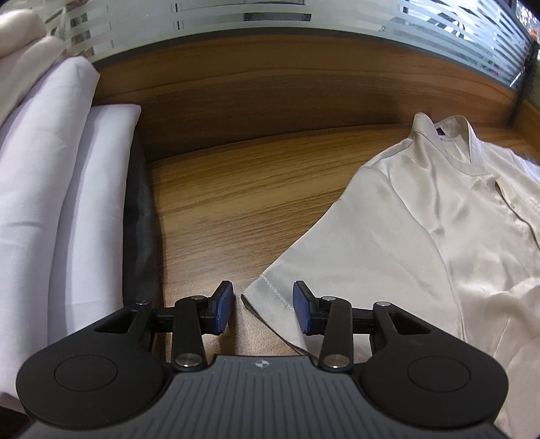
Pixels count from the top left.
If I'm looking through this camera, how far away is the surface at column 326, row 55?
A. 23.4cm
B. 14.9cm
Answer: A.
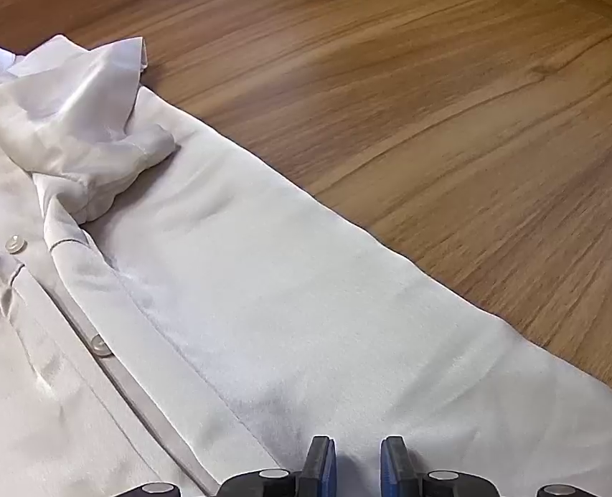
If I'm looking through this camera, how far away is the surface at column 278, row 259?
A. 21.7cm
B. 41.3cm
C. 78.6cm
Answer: A.
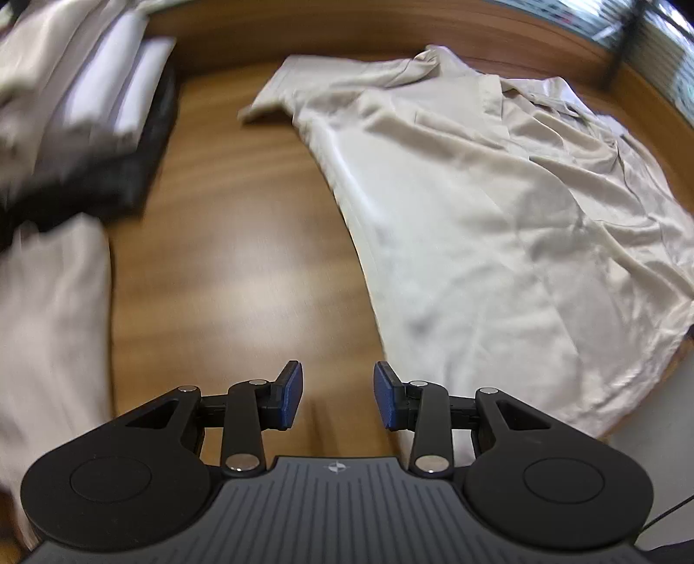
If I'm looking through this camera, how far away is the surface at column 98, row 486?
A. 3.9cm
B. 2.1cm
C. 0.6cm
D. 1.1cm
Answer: A.
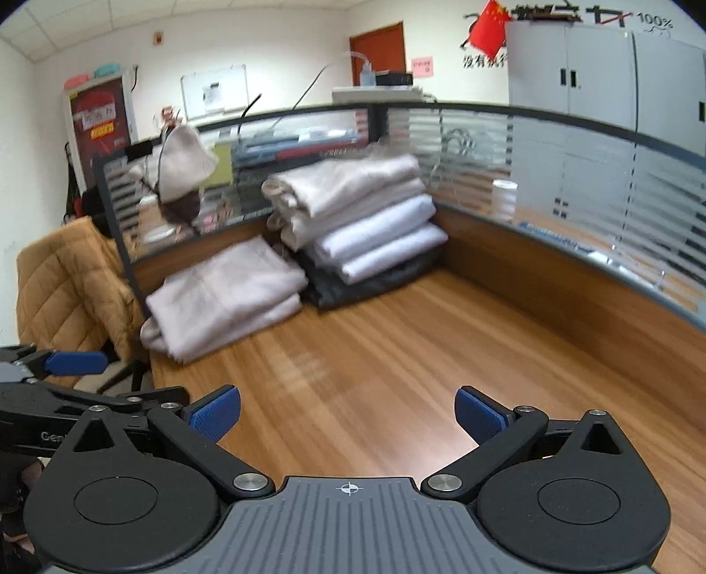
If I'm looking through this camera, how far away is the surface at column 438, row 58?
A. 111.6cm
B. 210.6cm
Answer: B.
